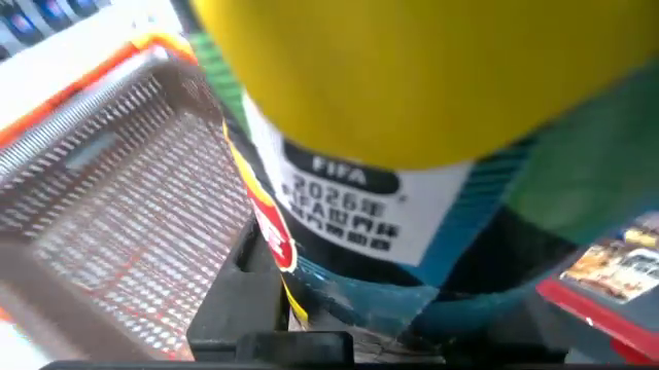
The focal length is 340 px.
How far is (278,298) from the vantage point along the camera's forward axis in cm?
8.0

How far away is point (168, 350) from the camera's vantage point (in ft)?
1.171

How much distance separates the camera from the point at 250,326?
0.238ft

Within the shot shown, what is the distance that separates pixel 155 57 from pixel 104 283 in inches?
12.69

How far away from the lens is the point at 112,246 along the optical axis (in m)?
0.418

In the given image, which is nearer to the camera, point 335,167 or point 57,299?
point 335,167

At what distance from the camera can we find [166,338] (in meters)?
0.363

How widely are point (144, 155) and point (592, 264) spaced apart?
0.731 metres

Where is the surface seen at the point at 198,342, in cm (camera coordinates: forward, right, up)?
(6.9, -2.7, -3.1)

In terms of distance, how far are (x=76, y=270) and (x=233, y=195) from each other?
0.664 ft

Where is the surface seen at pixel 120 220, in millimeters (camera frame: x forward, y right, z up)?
(434, -266, -39)

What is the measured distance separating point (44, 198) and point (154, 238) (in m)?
0.149

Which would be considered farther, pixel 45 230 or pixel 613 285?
pixel 613 285

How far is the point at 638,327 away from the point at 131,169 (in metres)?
0.848

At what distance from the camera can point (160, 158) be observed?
18.79 inches

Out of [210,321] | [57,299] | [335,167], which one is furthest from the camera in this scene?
[57,299]

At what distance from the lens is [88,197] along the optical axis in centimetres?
45.1

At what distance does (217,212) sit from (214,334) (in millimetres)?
383

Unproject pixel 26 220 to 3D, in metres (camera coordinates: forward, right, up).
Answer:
(0.413, -0.369, -0.037)

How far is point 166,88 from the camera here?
50.9 cm

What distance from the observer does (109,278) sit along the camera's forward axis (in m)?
0.399

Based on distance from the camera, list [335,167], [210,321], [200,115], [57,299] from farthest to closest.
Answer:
[200,115] > [57,299] > [210,321] > [335,167]

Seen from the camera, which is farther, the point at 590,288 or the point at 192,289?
the point at 590,288
